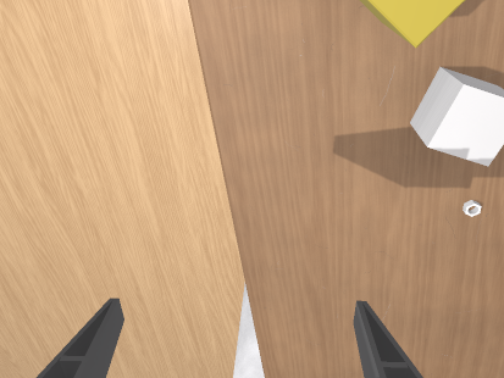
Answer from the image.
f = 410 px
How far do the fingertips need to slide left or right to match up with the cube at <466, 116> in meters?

right: 0.117m

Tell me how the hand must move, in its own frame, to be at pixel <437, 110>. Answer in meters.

right: 0.106m, then up: 0.026m, then forward: 0.127m

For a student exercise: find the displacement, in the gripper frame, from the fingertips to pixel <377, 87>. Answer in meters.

right: 0.078m, then up: 0.031m, then forward: 0.154m

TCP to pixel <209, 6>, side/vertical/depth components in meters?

left: 0.025m, then up: 0.076m, then forward: 0.159m

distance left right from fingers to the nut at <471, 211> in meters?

right: 0.156m

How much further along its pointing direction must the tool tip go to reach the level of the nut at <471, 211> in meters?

0.148m

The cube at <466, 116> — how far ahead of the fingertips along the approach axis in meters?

0.115m

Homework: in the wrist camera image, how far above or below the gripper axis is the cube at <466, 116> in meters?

up: 0.028m

